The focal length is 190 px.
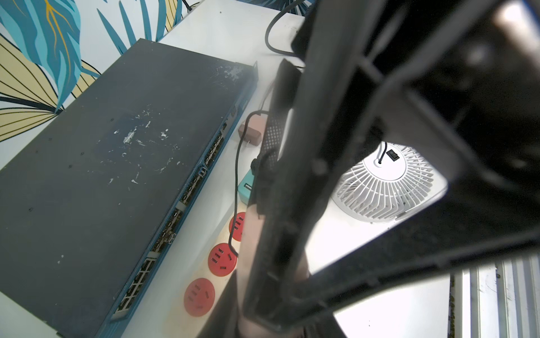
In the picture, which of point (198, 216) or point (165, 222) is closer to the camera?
point (165, 222)

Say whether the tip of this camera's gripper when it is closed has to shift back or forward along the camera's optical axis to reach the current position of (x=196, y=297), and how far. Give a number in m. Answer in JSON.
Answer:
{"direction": "forward", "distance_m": 0.130}

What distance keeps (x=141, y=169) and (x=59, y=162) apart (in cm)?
13.6

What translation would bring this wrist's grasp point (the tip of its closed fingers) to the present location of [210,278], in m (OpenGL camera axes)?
(-0.073, -0.078, -0.139)

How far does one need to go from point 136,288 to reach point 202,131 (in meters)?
0.220

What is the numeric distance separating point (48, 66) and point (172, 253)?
0.413 meters

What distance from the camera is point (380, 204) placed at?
237 millimetres

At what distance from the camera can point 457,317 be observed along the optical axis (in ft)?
0.758

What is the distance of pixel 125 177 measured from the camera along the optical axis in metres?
0.282

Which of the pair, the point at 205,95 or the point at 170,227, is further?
the point at 205,95

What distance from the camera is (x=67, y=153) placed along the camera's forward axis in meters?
0.303

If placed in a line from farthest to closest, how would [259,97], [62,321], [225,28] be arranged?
1. [225,28]
2. [259,97]
3. [62,321]

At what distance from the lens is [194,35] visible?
508mm

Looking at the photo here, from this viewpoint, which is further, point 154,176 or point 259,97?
point 259,97

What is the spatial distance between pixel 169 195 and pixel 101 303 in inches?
5.13

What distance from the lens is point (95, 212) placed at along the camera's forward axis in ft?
0.853

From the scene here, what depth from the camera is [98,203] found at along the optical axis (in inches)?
10.44

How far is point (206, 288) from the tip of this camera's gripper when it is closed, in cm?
17.6

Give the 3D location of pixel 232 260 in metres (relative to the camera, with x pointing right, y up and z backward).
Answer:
(-0.047, -0.110, -0.241)

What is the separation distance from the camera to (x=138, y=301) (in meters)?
0.247

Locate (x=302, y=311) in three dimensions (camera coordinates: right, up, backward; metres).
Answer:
(0.009, -0.037, -0.053)

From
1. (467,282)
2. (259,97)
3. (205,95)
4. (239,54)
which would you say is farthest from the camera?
(239,54)

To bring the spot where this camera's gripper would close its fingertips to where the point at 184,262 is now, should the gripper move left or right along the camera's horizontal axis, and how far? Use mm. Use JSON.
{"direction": "left", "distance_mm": 121}

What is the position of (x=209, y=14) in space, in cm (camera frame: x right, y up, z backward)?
(-17.4, 41.8, -54.8)

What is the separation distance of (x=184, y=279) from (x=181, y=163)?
15.4cm

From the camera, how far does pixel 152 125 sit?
32.3cm

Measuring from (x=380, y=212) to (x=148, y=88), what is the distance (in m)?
0.441
